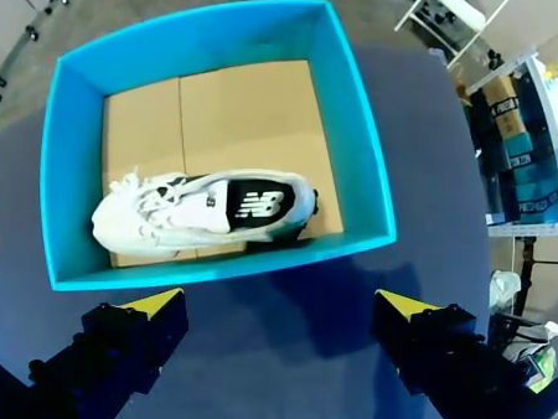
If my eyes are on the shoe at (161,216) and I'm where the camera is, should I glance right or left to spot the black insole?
right
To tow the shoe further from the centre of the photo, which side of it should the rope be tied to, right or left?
left
